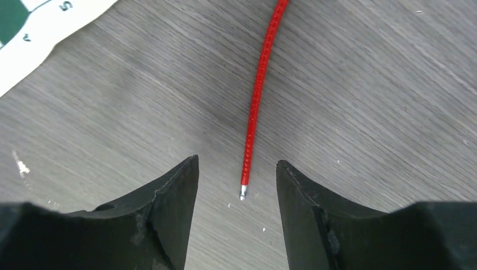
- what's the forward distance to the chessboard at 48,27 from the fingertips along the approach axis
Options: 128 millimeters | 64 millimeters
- 64 millimeters
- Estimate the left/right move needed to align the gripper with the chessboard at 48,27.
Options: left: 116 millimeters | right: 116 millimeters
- left: 116 millimeters
